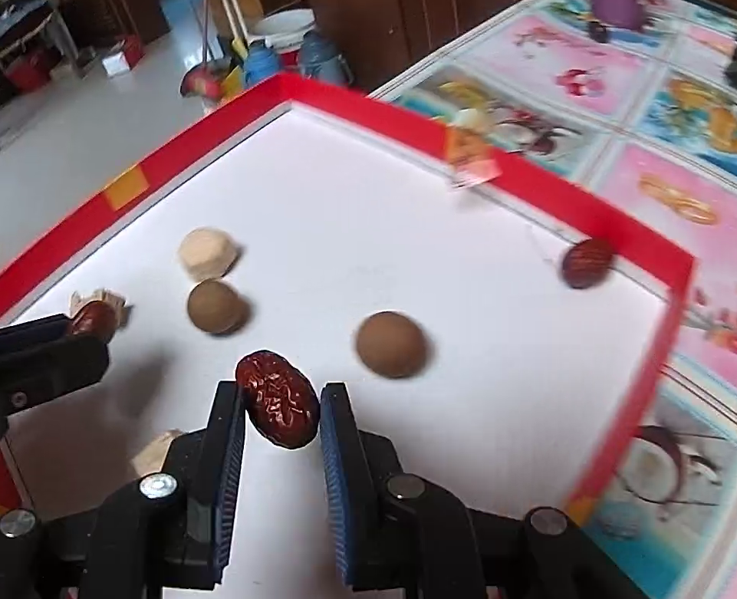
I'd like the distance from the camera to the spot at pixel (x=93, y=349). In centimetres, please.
13.5 cm from the camera.
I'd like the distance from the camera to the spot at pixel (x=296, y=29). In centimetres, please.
155.7 cm from the camera.
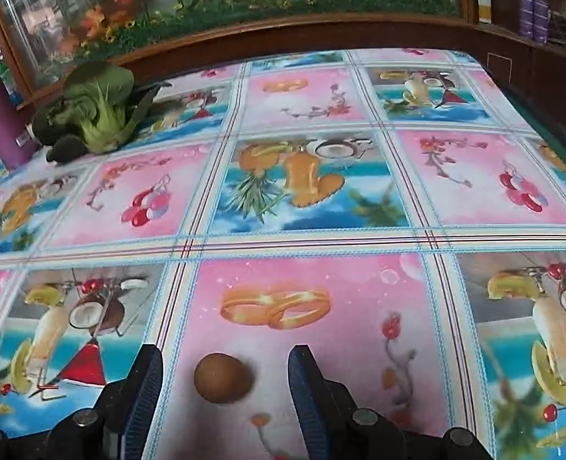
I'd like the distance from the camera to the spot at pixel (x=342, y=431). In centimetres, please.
7.2 cm from the camera.
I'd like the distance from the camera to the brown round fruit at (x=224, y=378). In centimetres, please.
11.8 cm from the camera.
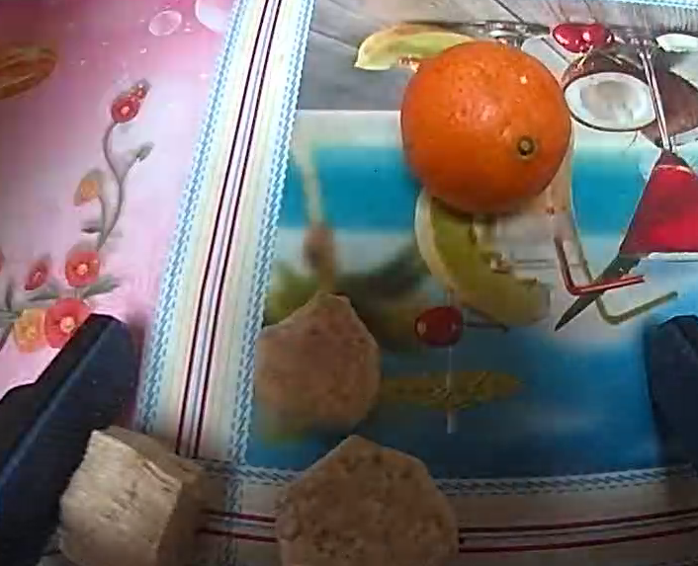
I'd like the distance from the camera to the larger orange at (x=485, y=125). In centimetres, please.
10.2 cm from the camera.
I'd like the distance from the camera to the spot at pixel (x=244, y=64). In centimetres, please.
14.7 cm from the camera.
